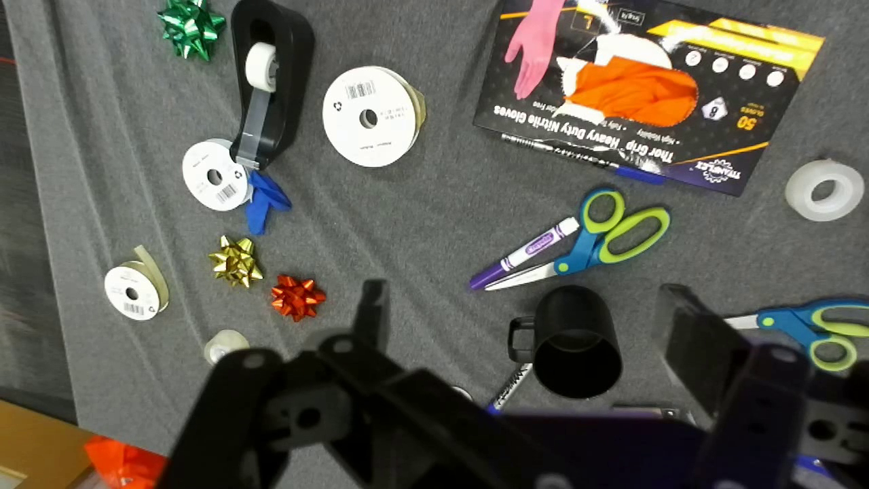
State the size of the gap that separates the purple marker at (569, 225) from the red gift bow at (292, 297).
20 centimetres
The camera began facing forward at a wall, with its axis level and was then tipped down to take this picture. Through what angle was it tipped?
63 degrees
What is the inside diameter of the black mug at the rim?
8 centimetres
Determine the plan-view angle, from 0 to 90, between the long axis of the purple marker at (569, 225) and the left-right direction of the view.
40 degrees
